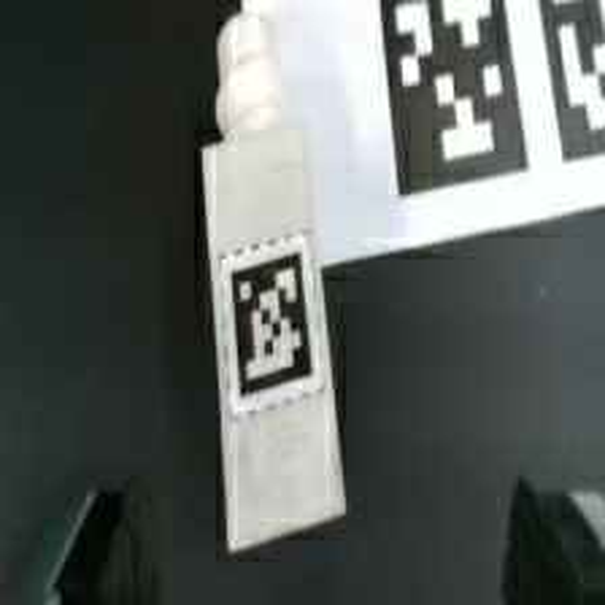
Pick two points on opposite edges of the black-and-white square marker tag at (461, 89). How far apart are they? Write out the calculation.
True size: about 4.5 cm
Edge pixels: (392, 97), (513, 84)
Apparent size = sqrt((513 - 392)^2 + (97 - 84)^2) = 122 px
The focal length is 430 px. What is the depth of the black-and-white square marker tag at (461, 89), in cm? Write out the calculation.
Distance from the camera = focal length * true size / apparent size = 430 * 4.5 / 122 = 15.9 cm
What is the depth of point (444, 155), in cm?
15.4
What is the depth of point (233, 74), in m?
0.131
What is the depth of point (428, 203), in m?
0.152
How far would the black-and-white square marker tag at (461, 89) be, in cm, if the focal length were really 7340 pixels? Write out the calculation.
Distance from the camera = focal length * true size / apparent size = 7340 * 4.5 / 122 = 270.7 cm
